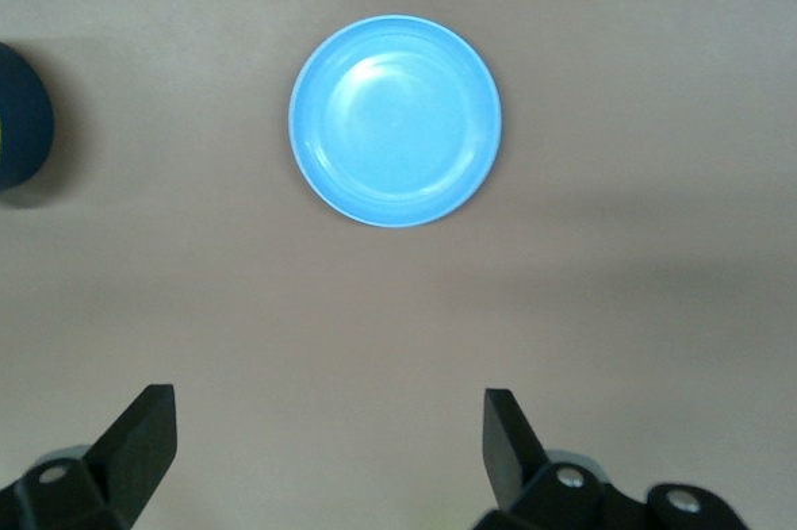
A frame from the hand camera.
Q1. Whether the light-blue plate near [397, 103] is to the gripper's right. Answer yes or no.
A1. yes

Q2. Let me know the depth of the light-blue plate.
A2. 50.5 cm

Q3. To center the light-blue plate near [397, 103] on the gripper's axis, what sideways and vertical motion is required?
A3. 4.2 cm right and 12.0 cm up

